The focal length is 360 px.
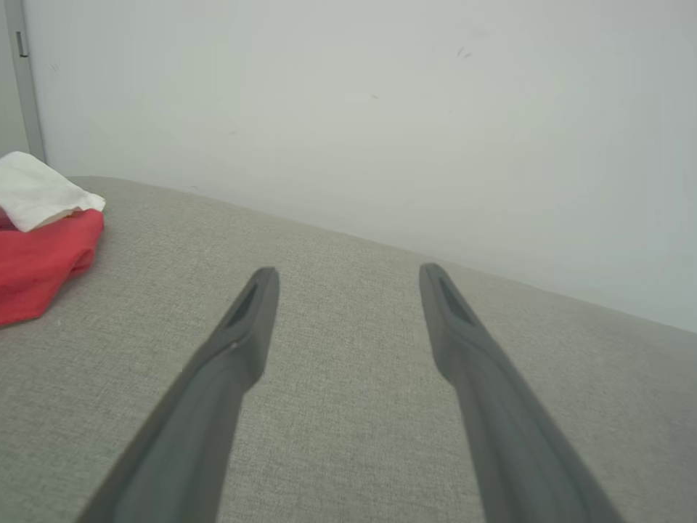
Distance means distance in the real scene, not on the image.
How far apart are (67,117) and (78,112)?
2.5 cm

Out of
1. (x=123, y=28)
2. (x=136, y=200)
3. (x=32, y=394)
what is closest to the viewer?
(x=32, y=394)

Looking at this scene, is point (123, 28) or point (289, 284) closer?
point (289, 284)

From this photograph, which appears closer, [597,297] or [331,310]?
[331,310]

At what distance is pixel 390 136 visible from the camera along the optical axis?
22.30 inches

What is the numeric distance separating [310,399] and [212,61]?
52.9 centimetres

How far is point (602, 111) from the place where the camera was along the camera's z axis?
20.33 inches

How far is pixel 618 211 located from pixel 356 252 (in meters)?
0.497

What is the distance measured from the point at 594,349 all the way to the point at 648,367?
0.066 metres

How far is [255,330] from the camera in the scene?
3.32 inches

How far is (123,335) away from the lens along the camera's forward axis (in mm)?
253

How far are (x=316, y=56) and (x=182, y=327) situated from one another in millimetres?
441

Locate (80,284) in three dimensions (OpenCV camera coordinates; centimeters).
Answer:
(-21.2, 1.8, 28.4)

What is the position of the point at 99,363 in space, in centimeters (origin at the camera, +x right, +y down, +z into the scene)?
(-16.0, 6.6, 23.2)

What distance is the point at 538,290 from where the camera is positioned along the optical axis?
0.483 m

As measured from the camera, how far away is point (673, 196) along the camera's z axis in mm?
568

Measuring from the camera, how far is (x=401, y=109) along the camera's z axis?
1.788 feet

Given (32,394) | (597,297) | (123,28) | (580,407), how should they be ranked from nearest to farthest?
(32,394) < (580,407) < (123,28) < (597,297)

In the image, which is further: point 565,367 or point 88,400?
point 565,367

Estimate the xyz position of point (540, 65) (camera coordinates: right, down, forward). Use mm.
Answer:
(284, -292, 496)

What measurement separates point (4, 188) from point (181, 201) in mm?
192

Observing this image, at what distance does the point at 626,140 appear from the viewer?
1.749 feet

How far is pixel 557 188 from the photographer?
58.0 cm
